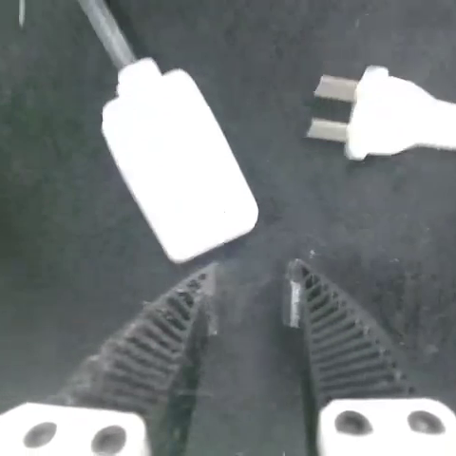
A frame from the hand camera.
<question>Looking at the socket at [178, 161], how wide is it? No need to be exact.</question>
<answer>33 millimeters</answer>
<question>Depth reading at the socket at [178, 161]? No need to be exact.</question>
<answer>128 millimeters</answer>
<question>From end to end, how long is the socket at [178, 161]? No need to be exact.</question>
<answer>60 millimeters</answer>
